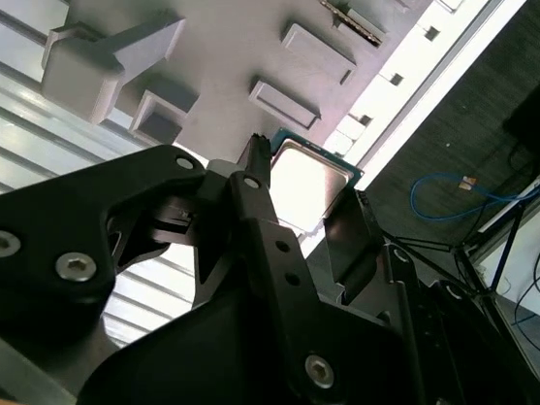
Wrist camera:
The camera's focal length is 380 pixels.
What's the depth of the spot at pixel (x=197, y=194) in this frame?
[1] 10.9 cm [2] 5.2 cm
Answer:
[1] 10.9 cm
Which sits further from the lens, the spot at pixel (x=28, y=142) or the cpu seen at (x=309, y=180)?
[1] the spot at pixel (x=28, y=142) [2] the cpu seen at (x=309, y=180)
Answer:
[1] the spot at pixel (x=28, y=142)
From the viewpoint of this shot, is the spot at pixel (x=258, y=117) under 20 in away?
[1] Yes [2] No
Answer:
[1] Yes
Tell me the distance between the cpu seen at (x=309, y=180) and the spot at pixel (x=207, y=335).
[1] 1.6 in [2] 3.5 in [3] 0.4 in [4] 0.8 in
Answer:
[2] 3.5 in
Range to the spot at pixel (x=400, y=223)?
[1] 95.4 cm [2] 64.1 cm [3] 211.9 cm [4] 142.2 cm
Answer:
[4] 142.2 cm
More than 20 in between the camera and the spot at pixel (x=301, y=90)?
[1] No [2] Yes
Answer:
[1] No
